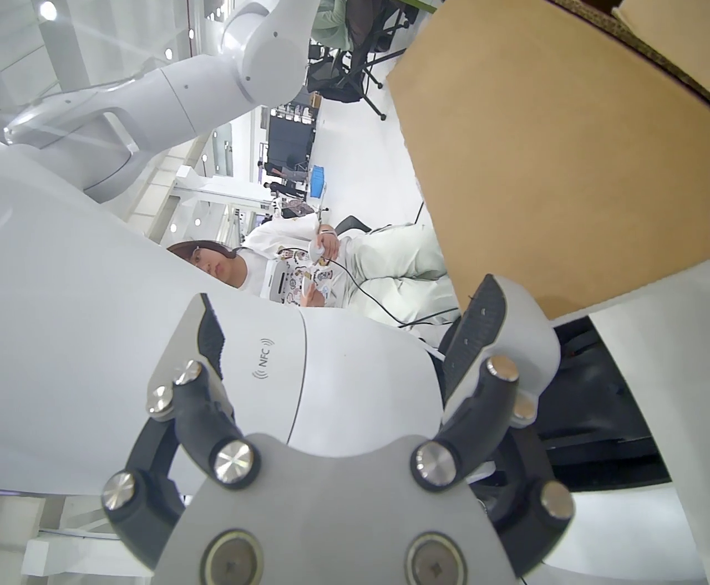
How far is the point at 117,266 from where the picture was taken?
21.1 centimetres

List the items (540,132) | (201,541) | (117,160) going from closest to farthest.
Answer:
(201,541), (540,132), (117,160)

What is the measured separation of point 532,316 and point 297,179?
17.542 ft

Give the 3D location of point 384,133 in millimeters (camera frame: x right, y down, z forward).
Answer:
(362, -1376, 2402)

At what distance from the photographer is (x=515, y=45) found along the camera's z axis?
0.491ft

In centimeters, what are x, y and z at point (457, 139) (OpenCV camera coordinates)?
(7.7, -9.7, 17.5)

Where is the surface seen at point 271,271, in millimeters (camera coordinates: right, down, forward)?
(-274, -43, 992)

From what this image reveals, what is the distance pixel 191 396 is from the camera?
2.78 inches

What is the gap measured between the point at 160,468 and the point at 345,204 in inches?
130.58

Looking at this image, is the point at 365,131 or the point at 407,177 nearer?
the point at 407,177

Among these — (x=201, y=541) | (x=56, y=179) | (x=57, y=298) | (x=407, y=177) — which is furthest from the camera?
(x=407, y=177)

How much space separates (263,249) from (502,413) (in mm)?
1031

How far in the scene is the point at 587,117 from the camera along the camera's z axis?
11.1cm

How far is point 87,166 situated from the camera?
301mm

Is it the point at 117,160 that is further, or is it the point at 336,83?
the point at 336,83

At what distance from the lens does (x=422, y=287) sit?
751 mm

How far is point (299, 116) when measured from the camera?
4.739 meters

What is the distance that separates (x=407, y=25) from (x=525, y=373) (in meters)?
2.749

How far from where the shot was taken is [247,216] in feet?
18.209

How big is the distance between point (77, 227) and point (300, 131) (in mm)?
5304

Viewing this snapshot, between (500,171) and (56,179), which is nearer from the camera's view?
(500,171)

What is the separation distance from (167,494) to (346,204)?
328.2 centimetres

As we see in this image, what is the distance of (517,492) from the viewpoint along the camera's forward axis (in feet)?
0.206
